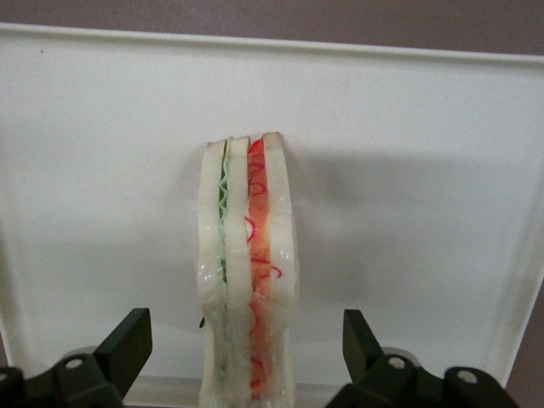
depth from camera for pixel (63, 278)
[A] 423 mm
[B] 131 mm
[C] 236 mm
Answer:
[C] 236 mm
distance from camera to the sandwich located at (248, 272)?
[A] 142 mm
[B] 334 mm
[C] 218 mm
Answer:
[A] 142 mm
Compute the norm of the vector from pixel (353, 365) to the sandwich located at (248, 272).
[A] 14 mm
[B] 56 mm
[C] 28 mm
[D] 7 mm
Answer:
[B] 56 mm
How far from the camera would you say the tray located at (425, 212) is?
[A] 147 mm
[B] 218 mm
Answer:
[B] 218 mm
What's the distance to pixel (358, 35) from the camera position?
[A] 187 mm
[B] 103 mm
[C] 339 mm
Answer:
[A] 187 mm
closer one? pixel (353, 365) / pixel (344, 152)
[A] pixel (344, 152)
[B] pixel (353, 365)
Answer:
[B] pixel (353, 365)
